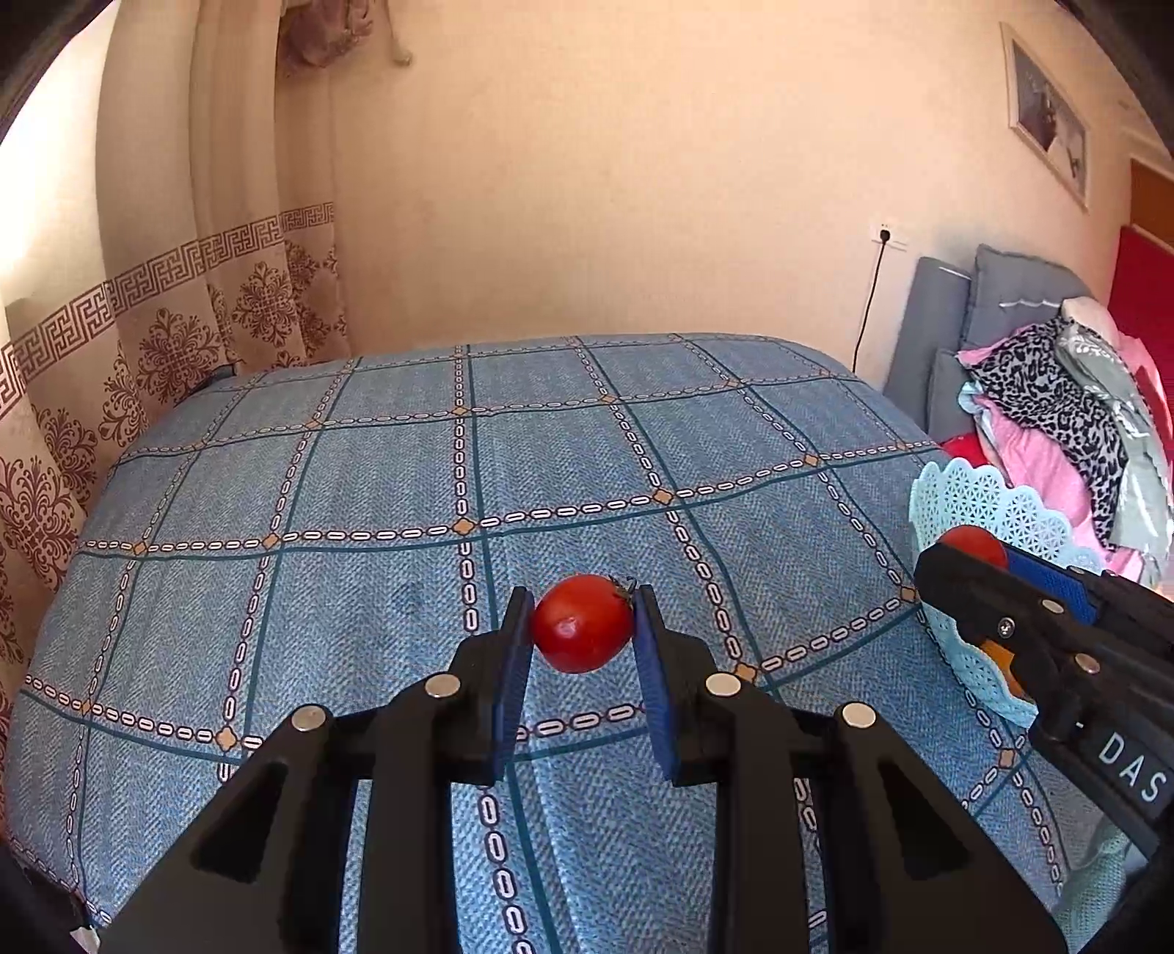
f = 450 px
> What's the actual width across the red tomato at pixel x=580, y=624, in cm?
2.7 centimeters
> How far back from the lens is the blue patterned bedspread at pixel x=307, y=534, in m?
0.236 meters
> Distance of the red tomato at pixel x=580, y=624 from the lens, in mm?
107 millimeters
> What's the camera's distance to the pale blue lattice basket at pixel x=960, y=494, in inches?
9.4 inches
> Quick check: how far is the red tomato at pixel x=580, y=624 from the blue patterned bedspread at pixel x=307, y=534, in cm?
20.9 centimeters
